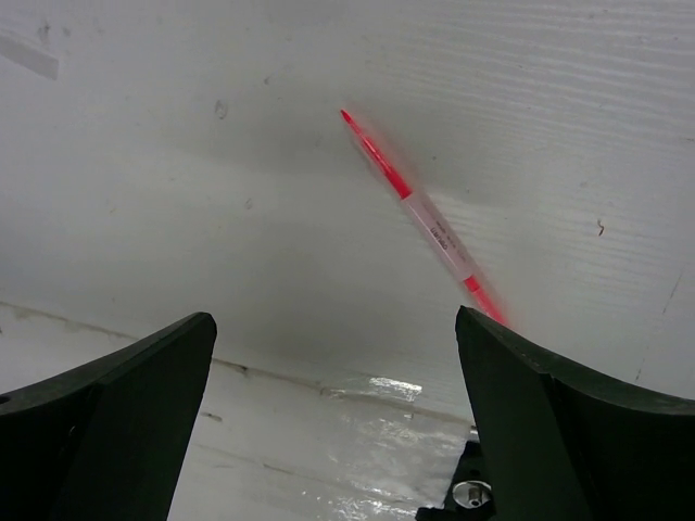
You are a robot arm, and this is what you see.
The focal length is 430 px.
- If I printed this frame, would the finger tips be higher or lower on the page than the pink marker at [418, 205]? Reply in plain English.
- The finger tips are lower in the frame.
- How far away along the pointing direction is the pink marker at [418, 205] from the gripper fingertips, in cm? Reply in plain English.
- Projected onto the approach axis, the distance from the fingertips to the pink marker at [418, 205] comes to 6.5 cm.
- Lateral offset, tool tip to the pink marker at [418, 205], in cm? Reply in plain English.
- In the left-right direction, the pink marker at [418, 205] is displaced from the claw by 3.7 cm right.
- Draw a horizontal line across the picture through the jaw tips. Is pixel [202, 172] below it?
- No.
